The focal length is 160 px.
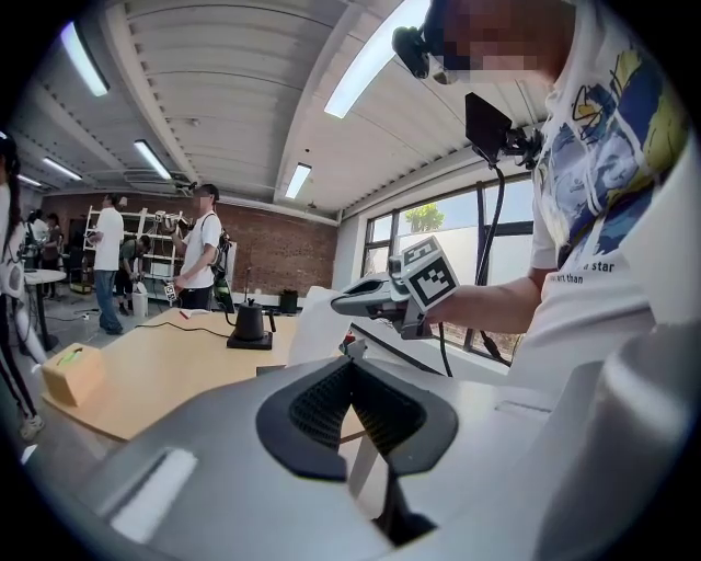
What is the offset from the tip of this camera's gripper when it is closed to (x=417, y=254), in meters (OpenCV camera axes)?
(0.087, -0.085, 0.109)

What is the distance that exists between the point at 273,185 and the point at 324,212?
5.303 ft

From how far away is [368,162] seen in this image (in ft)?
7.41

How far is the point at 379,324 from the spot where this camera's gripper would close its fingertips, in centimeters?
289.6

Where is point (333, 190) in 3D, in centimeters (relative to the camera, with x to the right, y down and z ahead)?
(-33.4, -185.7, 325.6)

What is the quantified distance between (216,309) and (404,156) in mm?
4483

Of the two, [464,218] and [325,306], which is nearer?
[325,306]

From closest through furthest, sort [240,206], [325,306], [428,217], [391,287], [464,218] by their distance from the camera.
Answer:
[391,287]
[325,306]
[464,218]
[428,217]
[240,206]

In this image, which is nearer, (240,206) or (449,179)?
(449,179)

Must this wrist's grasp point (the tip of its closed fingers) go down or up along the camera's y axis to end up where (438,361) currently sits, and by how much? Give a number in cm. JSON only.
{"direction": "down", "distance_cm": 101.9}

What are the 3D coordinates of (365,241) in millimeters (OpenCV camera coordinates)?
(387, -878, 3946)

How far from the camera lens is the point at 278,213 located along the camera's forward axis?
3910 mm

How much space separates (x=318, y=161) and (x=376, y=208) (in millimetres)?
1489

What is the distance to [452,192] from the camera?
2.09 m

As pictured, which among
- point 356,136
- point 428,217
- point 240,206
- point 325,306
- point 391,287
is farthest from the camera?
point 240,206

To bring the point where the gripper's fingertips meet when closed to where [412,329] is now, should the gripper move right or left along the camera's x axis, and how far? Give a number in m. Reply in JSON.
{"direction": "right", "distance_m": 0.095}

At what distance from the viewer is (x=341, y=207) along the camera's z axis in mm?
4145

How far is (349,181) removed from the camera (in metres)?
2.87

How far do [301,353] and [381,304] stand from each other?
175 mm

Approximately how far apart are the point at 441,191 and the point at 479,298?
2.65 m

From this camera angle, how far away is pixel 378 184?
2.86m

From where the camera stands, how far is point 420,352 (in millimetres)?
2091

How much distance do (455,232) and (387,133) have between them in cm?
160.9

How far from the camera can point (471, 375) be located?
4.970 feet

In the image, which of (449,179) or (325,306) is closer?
(325,306)

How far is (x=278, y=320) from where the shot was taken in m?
1.09

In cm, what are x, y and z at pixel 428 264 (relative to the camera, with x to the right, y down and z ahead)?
(9.7, -1.6, 19.1)
